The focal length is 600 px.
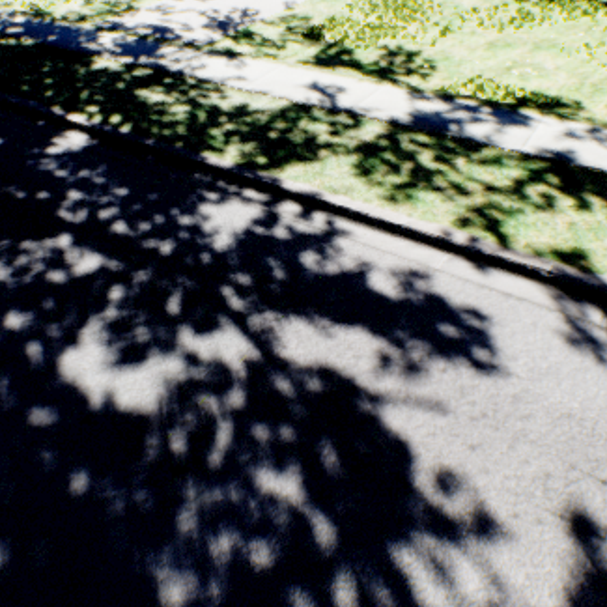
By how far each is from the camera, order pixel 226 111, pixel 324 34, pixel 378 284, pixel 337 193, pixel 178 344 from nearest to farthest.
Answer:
pixel 178 344 → pixel 378 284 → pixel 337 193 → pixel 226 111 → pixel 324 34

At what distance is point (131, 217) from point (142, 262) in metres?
0.84

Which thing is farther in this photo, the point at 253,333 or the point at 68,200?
the point at 68,200

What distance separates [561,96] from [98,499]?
26.5ft

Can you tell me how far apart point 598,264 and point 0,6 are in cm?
1388

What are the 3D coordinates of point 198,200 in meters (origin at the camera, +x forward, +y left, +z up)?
(6.46, 1.18, 1.16)

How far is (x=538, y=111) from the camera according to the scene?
26.3 ft

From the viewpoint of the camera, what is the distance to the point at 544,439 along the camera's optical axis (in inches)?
169

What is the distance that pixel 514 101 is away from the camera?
8.50m

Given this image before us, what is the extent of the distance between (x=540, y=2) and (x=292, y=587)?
1256cm

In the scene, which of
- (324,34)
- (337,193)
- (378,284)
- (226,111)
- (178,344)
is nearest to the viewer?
(178,344)

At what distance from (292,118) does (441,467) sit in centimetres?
523

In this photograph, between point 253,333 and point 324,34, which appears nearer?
point 253,333

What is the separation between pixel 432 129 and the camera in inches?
299

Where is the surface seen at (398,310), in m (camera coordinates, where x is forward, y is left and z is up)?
(5.20, -0.77, -0.03)

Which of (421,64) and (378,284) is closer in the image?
(378,284)

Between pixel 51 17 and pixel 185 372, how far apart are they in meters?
10.7

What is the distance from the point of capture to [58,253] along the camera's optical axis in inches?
223

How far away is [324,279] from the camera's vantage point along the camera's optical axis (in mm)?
5487

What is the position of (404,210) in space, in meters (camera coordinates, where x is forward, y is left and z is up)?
(6.16, -0.99, 0.98)

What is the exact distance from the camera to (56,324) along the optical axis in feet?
16.1

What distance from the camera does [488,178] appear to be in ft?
21.9

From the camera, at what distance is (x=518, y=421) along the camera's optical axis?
4393 millimetres
